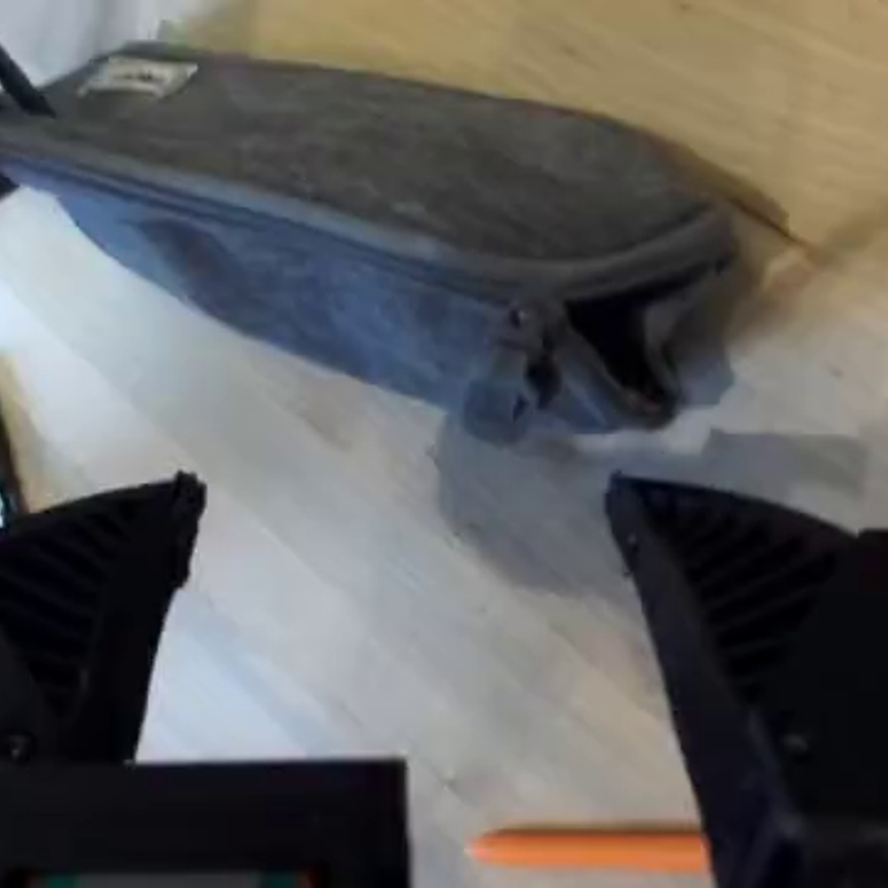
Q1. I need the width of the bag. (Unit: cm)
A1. 8.1 centimetres

